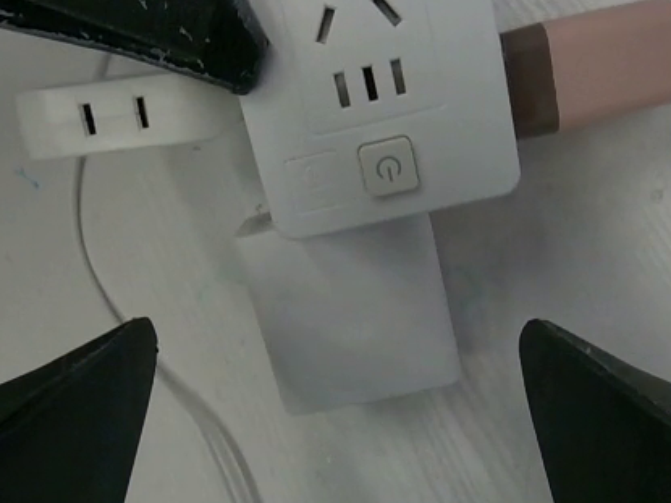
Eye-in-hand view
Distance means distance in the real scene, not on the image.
The segment joining pixel (104, 427) and pixel (55, 88) has a length of 8 cm.
A string stretched from pixel (133, 120) to pixel (330, 274) would measure 6 cm.
The scene depth at pixel (151, 257) is 25 cm.
In this photo, of pixel (304, 452) and pixel (104, 427), the one closer to the camera is pixel (104, 427).
Pixel (406, 194) has a depth from the camera of 14 cm.
The real-world distance between pixel (304, 452) and pixel (151, 257) is approximately 10 cm.
In this image, the depth of pixel (55, 88) is roughly 15 cm.
